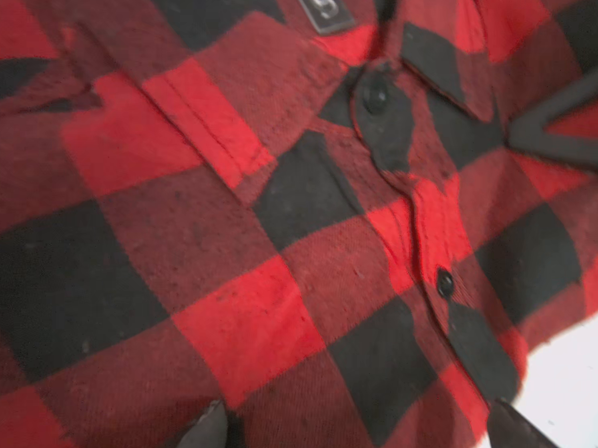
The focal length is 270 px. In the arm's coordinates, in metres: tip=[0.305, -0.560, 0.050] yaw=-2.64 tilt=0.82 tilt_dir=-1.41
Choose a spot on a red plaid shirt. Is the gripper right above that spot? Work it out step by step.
Red plaid shirt: at (247, 212)
Going straight down, the gripper lands at: (327, 393)
Gap right in the image ≈ -0.035 m
Gap up in the image ≈ 0.061 m
Image right, in the arm's axes = (cos(yaw), sin(yaw)) = (cos(-2.64), sin(-2.64)) = (-0.877, -0.481)
Image up, in the arm's axes = (-sin(yaw), cos(yaw)) = (0.481, -0.877)
Move = gap right × image right + gap up × image up = -0.035 × (-0.877, -0.481) + 0.061 × (0.481, -0.877) = (0.060, -0.037) m
Goal = tip + move = (0.305, -0.560) + (0.060, -0.037) = (0.365, -0.597) m
Distance to move = √(0.060² + (-0.037)²) = 0.070 m
Lined up (within 0.02 m)? 0.070 ≥ 0.02, so no
